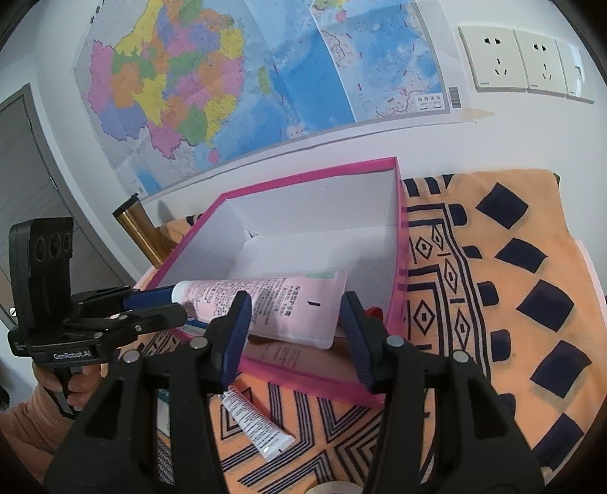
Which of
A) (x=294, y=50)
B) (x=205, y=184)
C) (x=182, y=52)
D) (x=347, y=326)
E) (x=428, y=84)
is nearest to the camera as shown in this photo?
(x=347, y=326)

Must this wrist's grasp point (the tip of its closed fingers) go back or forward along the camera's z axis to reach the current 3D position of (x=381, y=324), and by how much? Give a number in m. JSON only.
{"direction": "back", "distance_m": 0.040}

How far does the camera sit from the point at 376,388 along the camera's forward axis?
0.064 m

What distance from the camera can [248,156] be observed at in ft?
1.280

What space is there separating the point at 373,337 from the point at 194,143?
1.528ft

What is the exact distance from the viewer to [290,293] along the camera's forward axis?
129mm

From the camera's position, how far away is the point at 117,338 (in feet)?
0.352

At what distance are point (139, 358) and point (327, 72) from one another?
13.15 inches

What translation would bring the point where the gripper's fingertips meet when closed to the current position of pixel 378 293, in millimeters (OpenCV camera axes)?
(93, 25, 119)

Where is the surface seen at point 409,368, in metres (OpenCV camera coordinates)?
(0.037, 0.042, 0.061)

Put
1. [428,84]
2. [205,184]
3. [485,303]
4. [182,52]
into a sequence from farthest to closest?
[205,184]
[182,52]
[428,84]
[485,303]

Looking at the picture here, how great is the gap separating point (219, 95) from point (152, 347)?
442mm

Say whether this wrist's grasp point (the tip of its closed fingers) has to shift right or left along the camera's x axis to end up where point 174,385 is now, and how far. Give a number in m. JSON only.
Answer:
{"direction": "left", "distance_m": 0.038}

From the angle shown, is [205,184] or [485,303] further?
[205,184]

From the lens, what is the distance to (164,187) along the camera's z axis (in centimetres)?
55.2

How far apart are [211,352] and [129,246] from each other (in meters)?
1.332

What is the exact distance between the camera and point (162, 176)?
0.527 meters

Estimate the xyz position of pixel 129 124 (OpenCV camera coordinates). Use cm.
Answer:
(-43.1, -29.7, 44.3)

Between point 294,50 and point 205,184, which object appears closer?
point 294,50

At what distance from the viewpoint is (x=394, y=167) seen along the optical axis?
0.247 m

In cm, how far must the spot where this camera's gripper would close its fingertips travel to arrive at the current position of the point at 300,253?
22.6

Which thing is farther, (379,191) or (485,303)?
(379,191)

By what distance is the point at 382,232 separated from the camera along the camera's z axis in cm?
31.1

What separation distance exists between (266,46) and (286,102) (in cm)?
9.3

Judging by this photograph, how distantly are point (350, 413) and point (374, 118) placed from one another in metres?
0.338

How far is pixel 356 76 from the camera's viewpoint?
238 mm

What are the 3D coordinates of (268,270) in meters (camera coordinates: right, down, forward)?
(-0.041, 0.048, 0.357)
